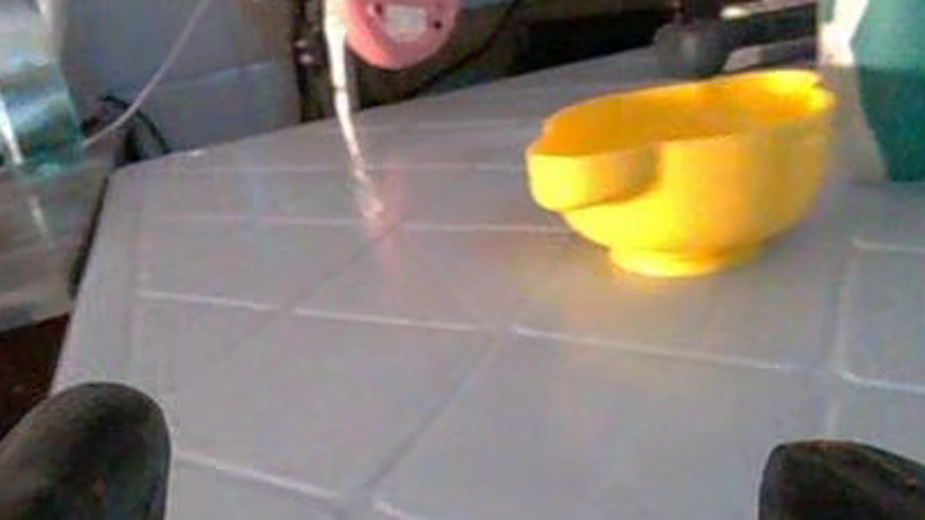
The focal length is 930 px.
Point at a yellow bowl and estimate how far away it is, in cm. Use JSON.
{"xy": [673, 176], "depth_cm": 30.7}
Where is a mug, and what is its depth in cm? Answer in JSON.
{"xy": [923, 17], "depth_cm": 35.1}
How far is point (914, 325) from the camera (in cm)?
28.5
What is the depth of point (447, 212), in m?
0.476
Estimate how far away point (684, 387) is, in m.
0.274
